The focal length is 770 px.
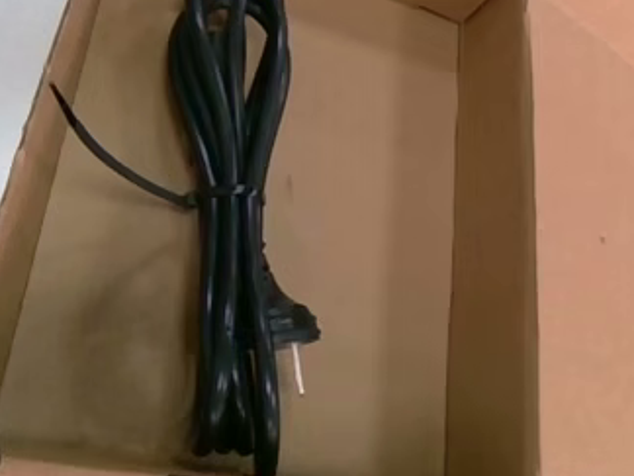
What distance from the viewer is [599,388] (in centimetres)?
31.5

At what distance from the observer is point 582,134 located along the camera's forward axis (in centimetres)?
35.0

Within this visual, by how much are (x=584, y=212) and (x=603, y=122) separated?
0.060 m

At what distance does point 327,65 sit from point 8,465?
211mm

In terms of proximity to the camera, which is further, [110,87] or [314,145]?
[314,145]

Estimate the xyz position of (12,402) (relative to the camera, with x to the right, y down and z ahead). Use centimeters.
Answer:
(-9.6, 5.2, 26.5)

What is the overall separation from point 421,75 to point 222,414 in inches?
7.52

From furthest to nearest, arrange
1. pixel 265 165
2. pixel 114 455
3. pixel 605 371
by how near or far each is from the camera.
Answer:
pixel 605 371 → pixel 265 165 → pixel 114 455

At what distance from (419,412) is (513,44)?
0.171m

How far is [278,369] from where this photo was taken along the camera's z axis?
30.4cm

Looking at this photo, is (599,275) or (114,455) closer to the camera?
(114,455)

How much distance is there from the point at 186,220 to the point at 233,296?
0.045 meters

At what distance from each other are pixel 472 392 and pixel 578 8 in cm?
20.1

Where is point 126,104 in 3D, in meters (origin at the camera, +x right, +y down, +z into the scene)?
(-0.073, -0.052, 0.307)

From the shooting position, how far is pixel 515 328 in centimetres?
30.4

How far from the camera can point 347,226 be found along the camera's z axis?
1.088 feet

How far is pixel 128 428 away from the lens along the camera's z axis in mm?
277

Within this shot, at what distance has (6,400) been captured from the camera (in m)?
0.265

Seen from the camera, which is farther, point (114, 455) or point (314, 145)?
point (314, 145)

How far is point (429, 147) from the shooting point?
1.184ft

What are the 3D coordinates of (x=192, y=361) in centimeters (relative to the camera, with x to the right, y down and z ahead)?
(-4.4, 4.4, 29.2)

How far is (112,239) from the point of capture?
29.1cm

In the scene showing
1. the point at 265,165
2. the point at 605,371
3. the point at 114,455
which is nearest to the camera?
the point at 114,455
